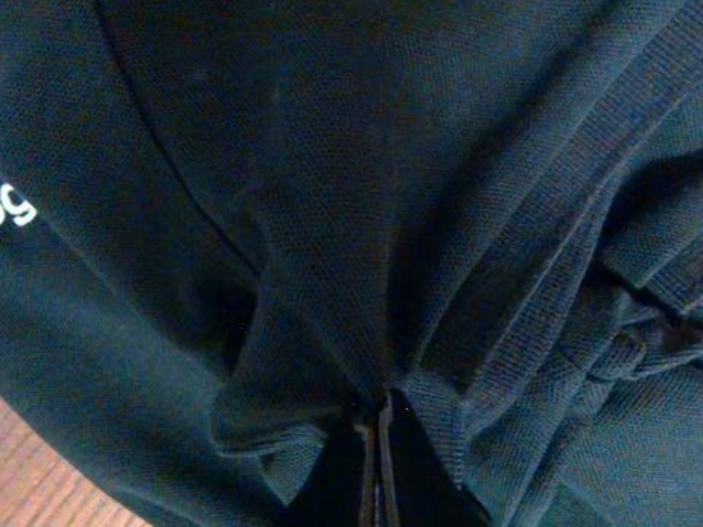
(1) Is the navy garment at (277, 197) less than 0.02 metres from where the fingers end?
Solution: No
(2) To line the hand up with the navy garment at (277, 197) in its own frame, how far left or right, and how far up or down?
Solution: Left 0.018 metres and up 0.042 metres
